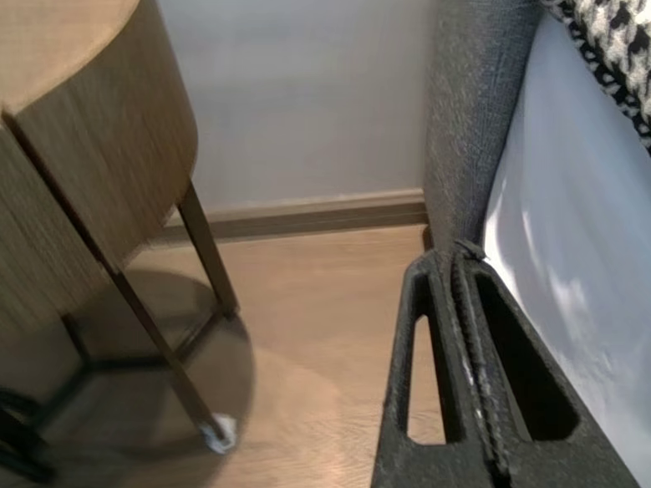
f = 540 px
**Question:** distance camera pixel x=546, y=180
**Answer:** around 37.2cm

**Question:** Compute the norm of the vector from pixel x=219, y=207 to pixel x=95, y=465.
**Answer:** around 46.6cm

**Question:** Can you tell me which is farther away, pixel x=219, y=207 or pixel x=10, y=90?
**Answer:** pixel x=219, y=207

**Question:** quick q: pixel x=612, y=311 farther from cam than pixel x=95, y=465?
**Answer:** no

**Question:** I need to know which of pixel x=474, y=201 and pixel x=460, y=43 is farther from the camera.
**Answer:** pixel x=474, y=201

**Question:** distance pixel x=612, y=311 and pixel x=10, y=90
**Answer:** around 38.2cm

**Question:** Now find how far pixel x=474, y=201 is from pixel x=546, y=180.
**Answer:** around 21.5cm

